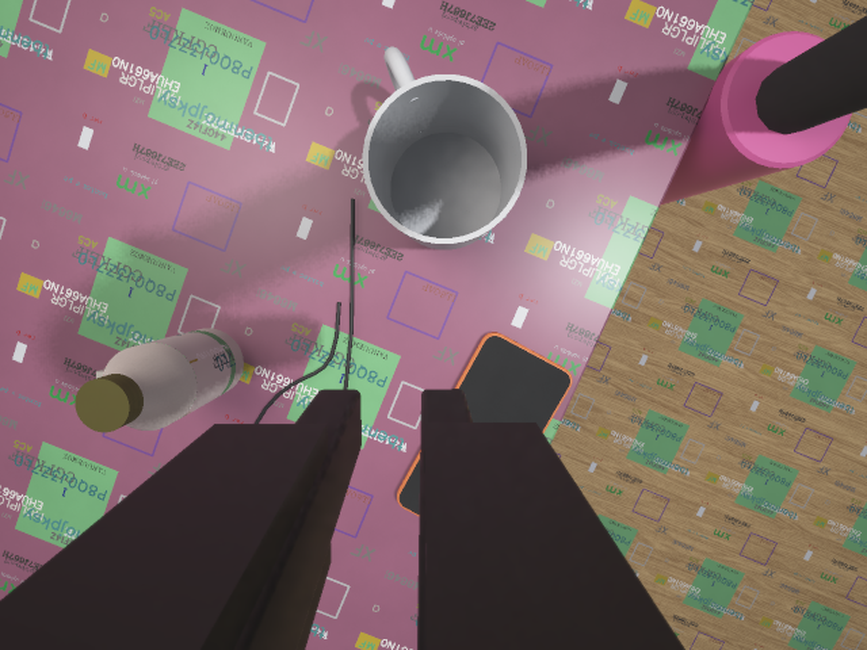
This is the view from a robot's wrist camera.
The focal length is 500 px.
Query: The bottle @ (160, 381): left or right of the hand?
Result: left
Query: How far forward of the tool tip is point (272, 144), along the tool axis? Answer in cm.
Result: 24.2 centimetres
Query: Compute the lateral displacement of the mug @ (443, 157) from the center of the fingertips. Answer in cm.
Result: 2.5 centimetres to the right
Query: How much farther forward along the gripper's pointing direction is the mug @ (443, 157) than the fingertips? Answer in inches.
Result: 9.1 inches
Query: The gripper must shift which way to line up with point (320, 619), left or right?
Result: left
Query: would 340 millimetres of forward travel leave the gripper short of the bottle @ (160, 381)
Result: no
